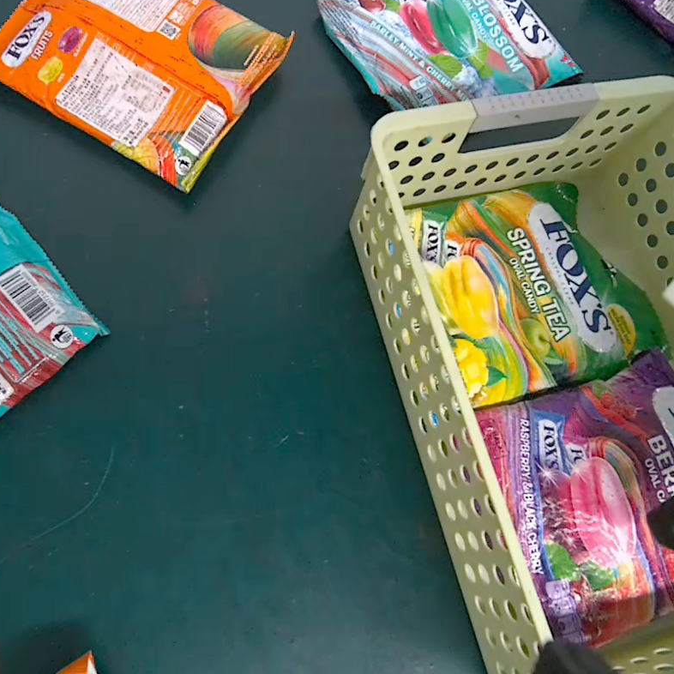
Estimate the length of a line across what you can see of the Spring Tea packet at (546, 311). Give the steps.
Real size: about 12.3 cm
Opposite edges: (505, 191), (571, 385)
Size in the image = sqrt((571 - 505)^2 + (385 - 191)^2) = 205 px
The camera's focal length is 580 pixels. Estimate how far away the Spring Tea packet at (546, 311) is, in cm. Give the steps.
Depth = focal length * real size / size in the image = 580 * 12.3 / 205 = 34.8 cm
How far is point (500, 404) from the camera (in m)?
0.326
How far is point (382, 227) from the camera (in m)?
0.314
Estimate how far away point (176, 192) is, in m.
0.361
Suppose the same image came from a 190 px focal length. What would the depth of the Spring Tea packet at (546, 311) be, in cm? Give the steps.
Depth = focal length * real size / size in the image = 190 * 12.3 / 205 = 11.4 cm
